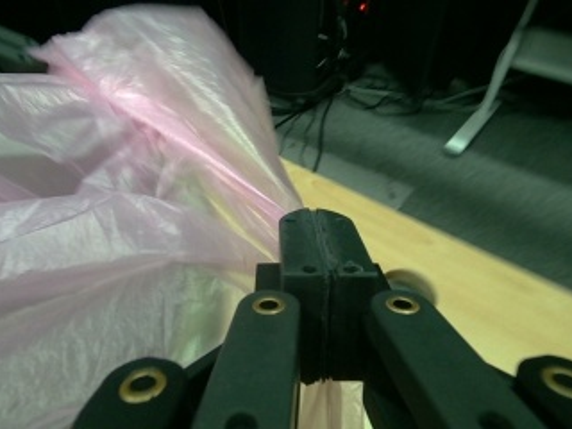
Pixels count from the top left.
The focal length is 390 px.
Question: Which of the surface at (x=445, y=95) or the surface at (x=496, y=152) is the shorter distance from the camera?
Answer: The surface at (x=496, y=152).

Question: Which of the surface at (x=426, y=165) or the surface at (x=463, y=263) is the shorter distance from the camera?
Answer: The surface at (x=463, y=263).

Question: Let me check the distance from the surface at (x=485, y=58) to the surface at (x=288, y=74). A rough figure will do.
Answer: 0.9 m.

Question: What's the spatial distance between the surface at (x=426, y=165) and the surface at (x=526, y=127)? A rough figure will do.
Answer: 0.6 m.

Question: Camera-to-surface at (x=288, y=74) range? A rough figure will do.
Answer: 1.6 m.

Question: The surface at (x=463, y=263) to the surface at (x=496, y=152), how far? A rough figure will do.
Answer: 1.4 m.

